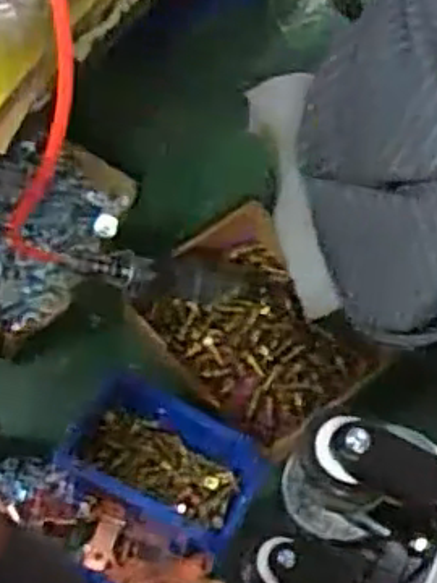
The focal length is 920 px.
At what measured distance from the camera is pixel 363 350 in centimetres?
89.5

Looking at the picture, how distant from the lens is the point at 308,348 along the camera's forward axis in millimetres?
894

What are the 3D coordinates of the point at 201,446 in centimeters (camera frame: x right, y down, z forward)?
(-1.5, 13.6, 80.4)

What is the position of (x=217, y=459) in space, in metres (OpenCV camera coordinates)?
(-0.001, 0.148, 0.803)

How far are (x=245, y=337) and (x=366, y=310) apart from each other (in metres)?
0.17

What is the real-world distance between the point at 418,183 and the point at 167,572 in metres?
0.37

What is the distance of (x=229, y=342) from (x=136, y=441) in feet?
0.48

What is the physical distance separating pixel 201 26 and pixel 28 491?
0.57 metres

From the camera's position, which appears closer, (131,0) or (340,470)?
(340,470)

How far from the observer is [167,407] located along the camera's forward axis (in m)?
0.81

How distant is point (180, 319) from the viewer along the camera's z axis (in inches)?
35.08

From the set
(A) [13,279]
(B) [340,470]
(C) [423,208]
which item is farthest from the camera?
(A) [13,279]

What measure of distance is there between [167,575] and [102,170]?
418 millimetres

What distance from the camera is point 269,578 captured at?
2.346 feet

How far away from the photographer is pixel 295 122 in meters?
0.96

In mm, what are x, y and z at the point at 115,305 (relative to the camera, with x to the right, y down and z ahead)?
(-100, 14, 888)

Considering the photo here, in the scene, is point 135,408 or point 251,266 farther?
point 251,266

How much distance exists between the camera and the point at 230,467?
803mm

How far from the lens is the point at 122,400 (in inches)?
32.10

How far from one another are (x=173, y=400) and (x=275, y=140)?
0.31 metres

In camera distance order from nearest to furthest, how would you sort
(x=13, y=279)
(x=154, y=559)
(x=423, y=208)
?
(x=423, y=208) → (x=154, y=559) → (x=13, y=279)

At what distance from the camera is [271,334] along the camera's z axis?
0.90 meters

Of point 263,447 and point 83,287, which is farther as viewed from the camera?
point 83,287
